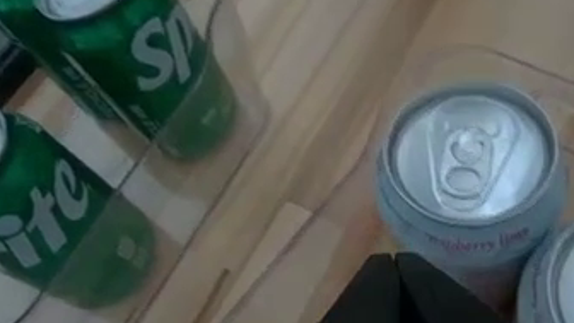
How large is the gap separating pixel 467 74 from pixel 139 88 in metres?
0.195

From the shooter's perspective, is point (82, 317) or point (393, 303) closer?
point (393, 303)

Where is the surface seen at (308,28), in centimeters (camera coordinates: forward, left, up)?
(39.7, -1.6, 9.4)

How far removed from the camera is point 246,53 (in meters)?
0.398

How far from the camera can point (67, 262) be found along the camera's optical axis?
0.886ft

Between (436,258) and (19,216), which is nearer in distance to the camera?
(436,258)

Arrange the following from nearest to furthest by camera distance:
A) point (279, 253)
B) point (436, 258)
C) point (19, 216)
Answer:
point (436, 258) < point (19, 216) < point (279, 253)

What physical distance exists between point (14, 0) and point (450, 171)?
0.244 meters

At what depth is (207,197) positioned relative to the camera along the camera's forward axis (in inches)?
13.67

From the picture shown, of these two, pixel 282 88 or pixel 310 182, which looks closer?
pixel 310 182

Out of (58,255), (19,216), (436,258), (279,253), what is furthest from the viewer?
(279,253)

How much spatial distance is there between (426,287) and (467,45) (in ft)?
0.982

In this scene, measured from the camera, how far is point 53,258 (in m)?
0.264

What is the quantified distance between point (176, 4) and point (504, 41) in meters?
0.202

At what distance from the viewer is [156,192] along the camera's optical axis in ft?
1.183

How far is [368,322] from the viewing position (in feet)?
0.240

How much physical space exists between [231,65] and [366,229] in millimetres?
159

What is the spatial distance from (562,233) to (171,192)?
0.253 meters

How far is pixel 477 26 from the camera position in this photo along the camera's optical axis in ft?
1.171

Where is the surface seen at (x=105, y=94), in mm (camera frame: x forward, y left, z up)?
(305, 96, 35)

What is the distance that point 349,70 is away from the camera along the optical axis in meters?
0.367

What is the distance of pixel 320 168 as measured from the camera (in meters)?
0.336

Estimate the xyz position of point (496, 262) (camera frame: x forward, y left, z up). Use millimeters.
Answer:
(169, -66, -32)
